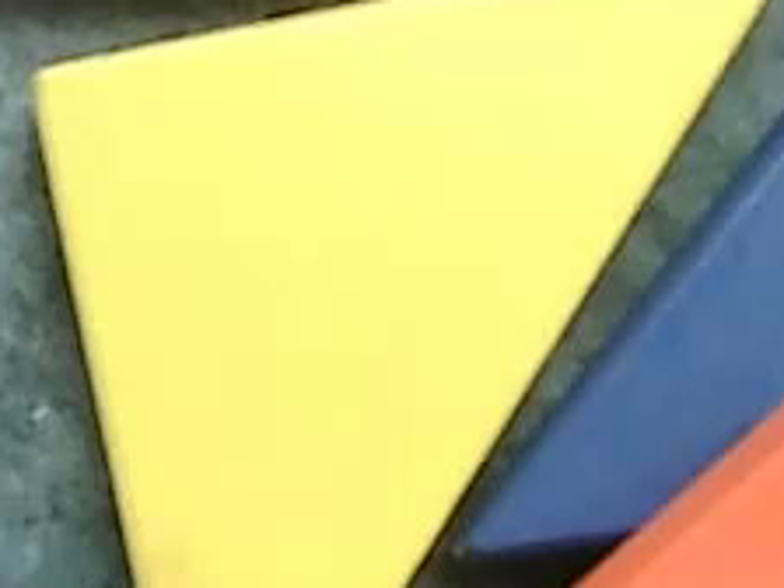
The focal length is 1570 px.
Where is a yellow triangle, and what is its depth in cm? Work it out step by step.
Pixel: (341, 225)
Edge pixels: (125, 54), (566, 325)
Apparent span = sqrt((566 - 125)^2 + (325 - 54)^2) = 518 px
Physical span: about 4.3 cm
Depth = focal length * physical span / apparent span = 1570 * 4.3 / 518 = 13.0 cm
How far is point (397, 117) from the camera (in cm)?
13.2
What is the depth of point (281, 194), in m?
0.131
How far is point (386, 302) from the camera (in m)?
0.130
